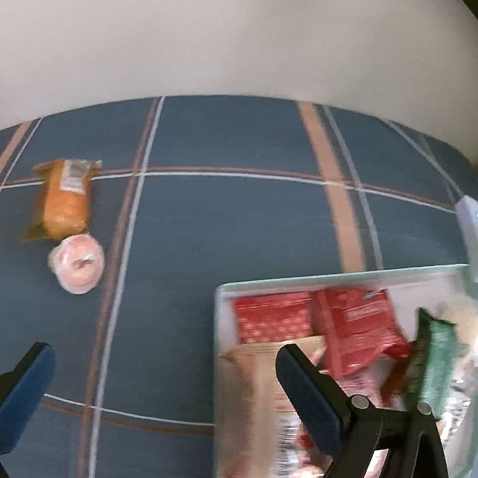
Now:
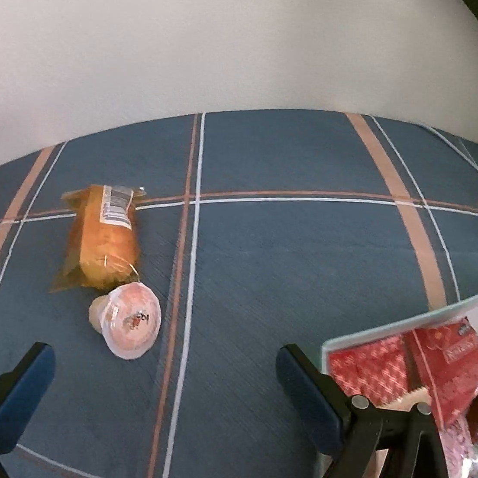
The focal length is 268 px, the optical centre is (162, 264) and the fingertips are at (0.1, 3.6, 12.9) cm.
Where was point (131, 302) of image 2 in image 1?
[78, 249]
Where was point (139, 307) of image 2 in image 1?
[85, 253]
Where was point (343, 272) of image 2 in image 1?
[263, 237]
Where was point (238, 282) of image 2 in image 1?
[167, 238]
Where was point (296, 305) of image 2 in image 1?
[214, 259]
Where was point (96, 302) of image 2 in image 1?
[54, 250]
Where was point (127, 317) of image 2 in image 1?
[74, 260]
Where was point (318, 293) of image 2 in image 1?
[236, 252]
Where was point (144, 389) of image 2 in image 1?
[86, 319]
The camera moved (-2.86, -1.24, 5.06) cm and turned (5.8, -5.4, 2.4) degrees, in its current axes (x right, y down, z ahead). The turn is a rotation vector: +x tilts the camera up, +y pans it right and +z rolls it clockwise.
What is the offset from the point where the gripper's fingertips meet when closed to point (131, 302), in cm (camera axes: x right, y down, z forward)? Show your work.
Same point in image 1: (78, 249)
Lens distortion: too large to triangulate
Estimated depth ~ 17.0 cm
Right of the camera = (x - centre x) * depth / focal length = (131 - 162) * 17.0 / 268 = -2.0 cm
Down from the camera = (y - centre y) * depth / focal length = (302 - 264) * 17.0 / 268 = 2.4 cm
From the fingertips = (right, down, depth) - fingertips = (-2.0, 2.4, 17.0) - (0.1, 3.6, 12.9) = (-2.1, -1.2, 4.1) cm
Is that point where the fingertips would close? no
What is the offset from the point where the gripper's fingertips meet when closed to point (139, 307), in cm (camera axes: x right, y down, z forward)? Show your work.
Same point in image 1: (85, 253)
Lens distortion: too large to triangulate
Estimated depth ~ 17.4 cm
Right of the camera = (x - centre x) * depth / focal length = (139 - 162) * 17.4 / 268 = -1.5 cm
Down from the camera = (y - centre y) * depth / focal length = (307 - 264) * 17.4 / 268 = 2.8 cm
From the fingertips = (right, down, depth) - fingertips = (-1.5, 2.8, 17.4) - (0.1, 3.6, 12.9) = (-1.6, -0.8, 4.5) cm
Is that point where the fingertips would close? no
